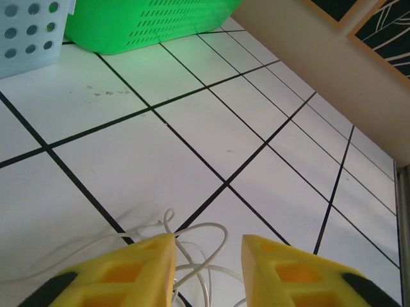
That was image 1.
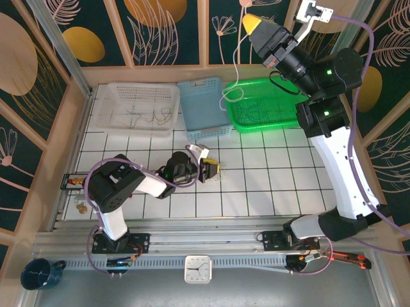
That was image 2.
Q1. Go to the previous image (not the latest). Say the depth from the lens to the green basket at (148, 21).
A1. roughly 24.7 cm

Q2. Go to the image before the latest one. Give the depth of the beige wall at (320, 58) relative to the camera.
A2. roughly 54.8 cm

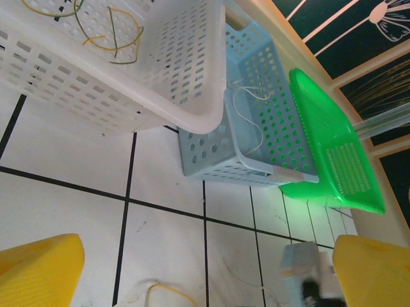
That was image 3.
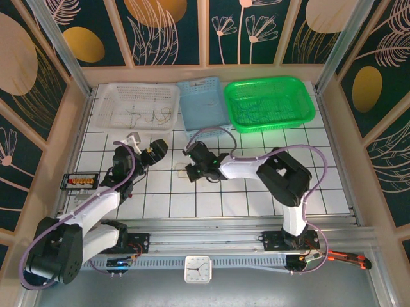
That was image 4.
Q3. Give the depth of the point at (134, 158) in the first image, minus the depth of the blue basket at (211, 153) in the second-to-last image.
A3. -6.9 cm

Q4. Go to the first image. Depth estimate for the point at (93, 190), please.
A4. roughly 16.4 cm

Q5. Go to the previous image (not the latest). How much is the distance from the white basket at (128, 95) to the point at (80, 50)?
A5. roughly 3.1 cm

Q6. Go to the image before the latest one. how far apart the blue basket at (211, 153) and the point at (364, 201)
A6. roughly 53.3 cm

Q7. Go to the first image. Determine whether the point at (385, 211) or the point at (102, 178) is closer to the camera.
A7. the point at (102, 178)

